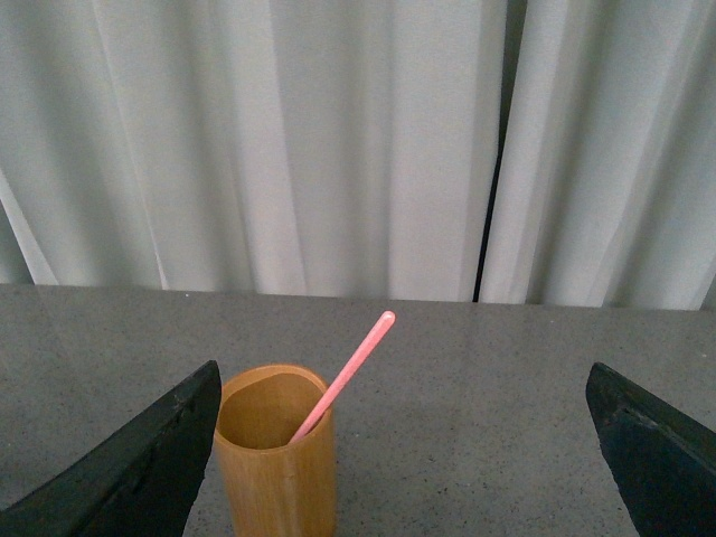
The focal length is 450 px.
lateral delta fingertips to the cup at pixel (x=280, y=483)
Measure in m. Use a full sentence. In the left-right direction, the cup at pixel (x=280, y=483) is displaced from the claw by 0.057 m to the left.
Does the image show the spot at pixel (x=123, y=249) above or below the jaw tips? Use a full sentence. In the image, the spot at pixel (x=123, y=249) is above the jaw tips.
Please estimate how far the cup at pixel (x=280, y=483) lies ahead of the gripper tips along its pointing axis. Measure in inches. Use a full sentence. In the gripper's forward direction, the gap from the tips to the cup at pixel (x=280, y=483) measures 3.8 in.
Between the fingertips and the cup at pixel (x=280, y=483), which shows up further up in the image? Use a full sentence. In the image, the fingertips appear further up.
